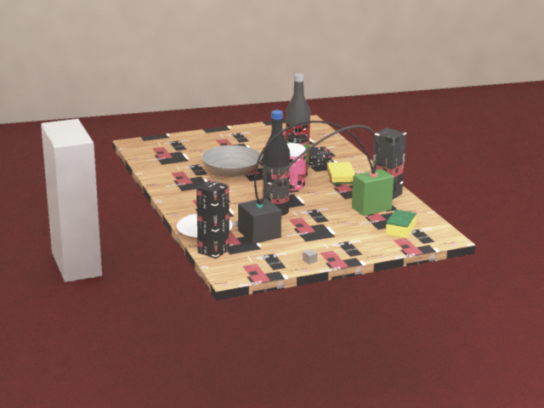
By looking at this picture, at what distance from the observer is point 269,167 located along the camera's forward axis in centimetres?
301.1

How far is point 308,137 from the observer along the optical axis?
10.978 ft

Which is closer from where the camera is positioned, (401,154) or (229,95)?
(401,154)

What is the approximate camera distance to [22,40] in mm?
5950

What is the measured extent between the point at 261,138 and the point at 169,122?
8.546ft

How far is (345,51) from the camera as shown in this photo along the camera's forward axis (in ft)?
21.271

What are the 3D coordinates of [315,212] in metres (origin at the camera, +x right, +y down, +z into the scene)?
(0.126, 0.023, 3.098)

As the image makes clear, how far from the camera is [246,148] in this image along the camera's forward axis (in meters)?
3.413

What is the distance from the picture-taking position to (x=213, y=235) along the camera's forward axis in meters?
2.801

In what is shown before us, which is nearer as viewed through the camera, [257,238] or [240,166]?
[257,238]

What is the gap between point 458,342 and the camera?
4.047 metres

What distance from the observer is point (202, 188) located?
2.772 m

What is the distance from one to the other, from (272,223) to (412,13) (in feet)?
12.714

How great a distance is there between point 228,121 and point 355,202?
3.152m

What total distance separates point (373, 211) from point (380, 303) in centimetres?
128.6

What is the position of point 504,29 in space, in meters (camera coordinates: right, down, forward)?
(1.445, -1.086, 6.703)
